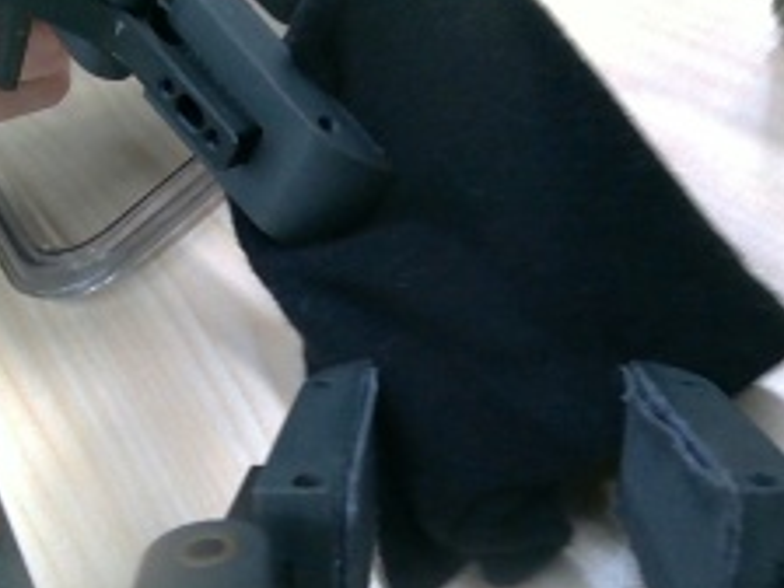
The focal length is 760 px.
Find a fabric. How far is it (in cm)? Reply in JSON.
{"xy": [533, 267], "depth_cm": 11.3}
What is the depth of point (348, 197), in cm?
11.5
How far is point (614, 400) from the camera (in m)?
0.096
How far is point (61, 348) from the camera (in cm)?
19.6
